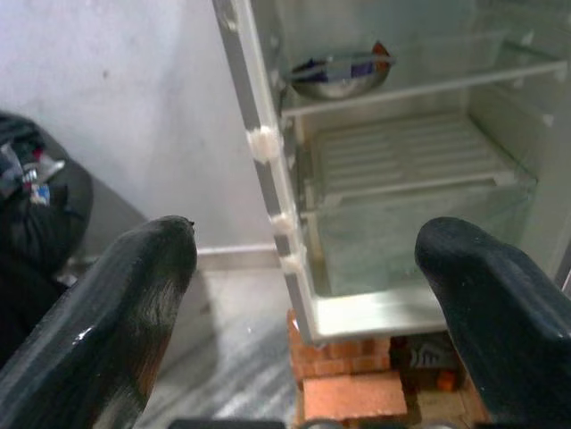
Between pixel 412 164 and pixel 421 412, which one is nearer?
pixel 412 164

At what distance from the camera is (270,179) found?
1.477ft

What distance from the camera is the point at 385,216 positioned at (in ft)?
1.915

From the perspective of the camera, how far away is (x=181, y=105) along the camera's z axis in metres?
0.843

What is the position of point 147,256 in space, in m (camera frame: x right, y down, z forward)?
(-0.028, 0.008, 0.071)

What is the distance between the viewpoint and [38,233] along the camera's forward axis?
0.635 meters

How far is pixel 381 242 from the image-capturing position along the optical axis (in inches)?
24.43

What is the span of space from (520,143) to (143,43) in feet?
2.467

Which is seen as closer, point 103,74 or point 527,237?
point 527,237

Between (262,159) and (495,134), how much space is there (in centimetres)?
43.6

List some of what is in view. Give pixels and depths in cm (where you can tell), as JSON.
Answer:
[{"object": "shallow metal bowl", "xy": [339, 75], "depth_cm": 47.4}, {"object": "wire shelf", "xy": [410, 85]}, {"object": "clear ribbed crisper cover", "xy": [401, 161]}]

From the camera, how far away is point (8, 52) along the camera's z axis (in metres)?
0.802

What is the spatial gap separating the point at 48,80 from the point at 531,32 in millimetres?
959

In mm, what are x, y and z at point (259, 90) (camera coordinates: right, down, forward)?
(-32, -137, 399)

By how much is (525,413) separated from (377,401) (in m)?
0.727

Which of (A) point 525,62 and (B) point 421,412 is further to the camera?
(B) point 421,412

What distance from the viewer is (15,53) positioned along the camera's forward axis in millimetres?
803

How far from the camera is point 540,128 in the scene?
50.5 centimetres
